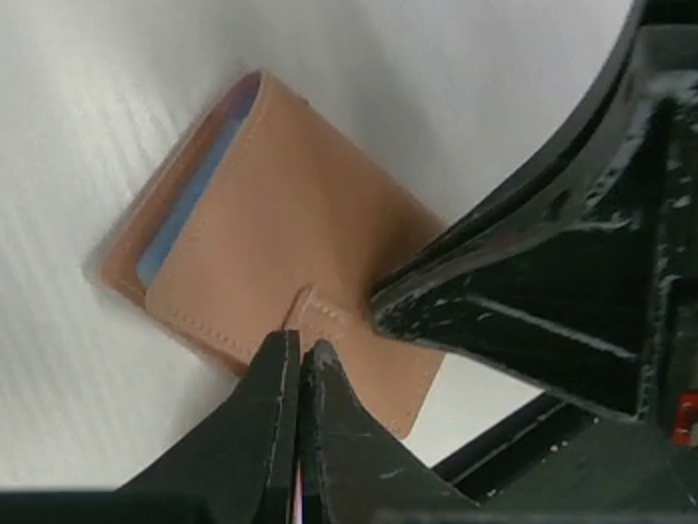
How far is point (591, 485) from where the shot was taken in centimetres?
31.5

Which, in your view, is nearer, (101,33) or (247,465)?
(247,465)

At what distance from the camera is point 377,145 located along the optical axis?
0.851ft

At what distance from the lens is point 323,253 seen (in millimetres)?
230

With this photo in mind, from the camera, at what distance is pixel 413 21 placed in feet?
0.866

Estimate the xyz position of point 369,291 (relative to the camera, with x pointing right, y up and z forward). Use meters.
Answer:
(0.006, -0.009, 0.239)

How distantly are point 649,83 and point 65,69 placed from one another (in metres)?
0.146

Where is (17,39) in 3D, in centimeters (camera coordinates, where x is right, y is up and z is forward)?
(-8.8, 5.9, 20.0)

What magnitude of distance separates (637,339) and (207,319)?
0.361ft

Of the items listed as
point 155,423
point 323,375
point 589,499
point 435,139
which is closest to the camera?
point 323,375

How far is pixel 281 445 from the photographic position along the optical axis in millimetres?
92

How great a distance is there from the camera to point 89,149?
21.2 cm

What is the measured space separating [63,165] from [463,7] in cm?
14.8

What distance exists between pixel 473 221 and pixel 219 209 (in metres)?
0.069

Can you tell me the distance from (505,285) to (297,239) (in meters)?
0.060

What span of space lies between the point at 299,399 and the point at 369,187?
134 mm

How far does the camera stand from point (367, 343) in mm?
241

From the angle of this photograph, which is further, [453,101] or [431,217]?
[453,101]

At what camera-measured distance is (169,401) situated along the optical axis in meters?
0.228

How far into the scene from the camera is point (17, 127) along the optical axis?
20.1cm

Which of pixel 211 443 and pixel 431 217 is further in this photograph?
pixel 431 217

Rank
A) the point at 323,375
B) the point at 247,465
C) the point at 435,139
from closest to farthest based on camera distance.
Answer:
the point at 247,465
the point at 323,375
the point at 435,139

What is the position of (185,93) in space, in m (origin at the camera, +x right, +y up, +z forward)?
(-0.048, 0.049, 0.225)
